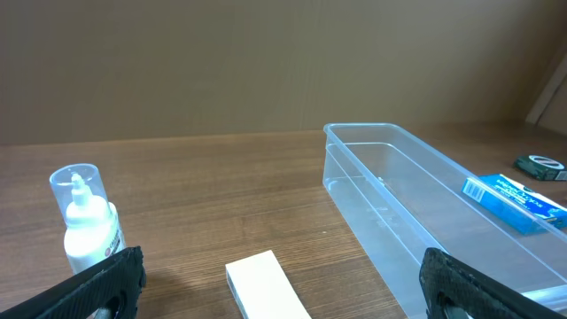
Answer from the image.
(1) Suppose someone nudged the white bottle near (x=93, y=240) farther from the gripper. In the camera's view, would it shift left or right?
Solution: Left.
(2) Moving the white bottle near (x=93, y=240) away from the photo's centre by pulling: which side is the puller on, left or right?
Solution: Left.
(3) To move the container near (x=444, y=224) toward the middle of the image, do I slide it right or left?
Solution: Left.
